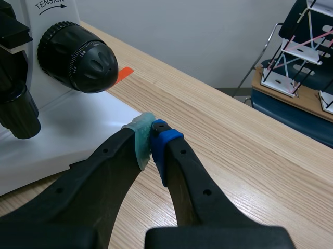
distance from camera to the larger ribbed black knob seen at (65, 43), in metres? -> 0.166 m
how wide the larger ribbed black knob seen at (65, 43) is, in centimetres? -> 7.1 cm
